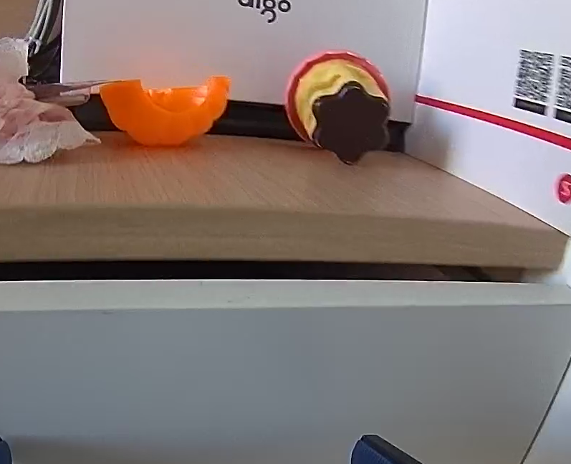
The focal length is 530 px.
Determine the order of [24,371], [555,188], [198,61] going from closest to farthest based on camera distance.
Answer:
[24,371]
[555,188]
[198,61]

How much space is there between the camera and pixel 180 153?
0.747 feet

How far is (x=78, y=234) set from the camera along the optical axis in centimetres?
14.7

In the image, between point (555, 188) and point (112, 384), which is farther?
point (555, 188)

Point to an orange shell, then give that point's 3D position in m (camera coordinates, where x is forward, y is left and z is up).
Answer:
(168, 112), at (0.231, 0.049, 0.053)

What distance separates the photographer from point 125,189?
166 millimetres

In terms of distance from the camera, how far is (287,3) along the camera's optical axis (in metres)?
0.276

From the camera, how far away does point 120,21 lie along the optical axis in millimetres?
253

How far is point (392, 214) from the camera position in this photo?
0.182 m

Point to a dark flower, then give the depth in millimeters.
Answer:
(347, 112), 243 millimeters

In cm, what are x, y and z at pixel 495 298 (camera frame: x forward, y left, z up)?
(16.3, -6.7, -1.9)

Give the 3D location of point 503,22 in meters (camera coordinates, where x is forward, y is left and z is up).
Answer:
(0.244, -0.111, 0.106)

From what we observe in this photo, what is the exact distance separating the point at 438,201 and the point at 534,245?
4.4cm

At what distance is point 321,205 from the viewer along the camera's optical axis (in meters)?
0.179

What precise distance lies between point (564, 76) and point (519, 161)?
0.154ft

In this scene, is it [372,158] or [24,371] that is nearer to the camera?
[24,371]

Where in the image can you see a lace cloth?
(2, 112)

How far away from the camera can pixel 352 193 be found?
201 millimetres

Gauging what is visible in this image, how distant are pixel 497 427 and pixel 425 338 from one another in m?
0.064
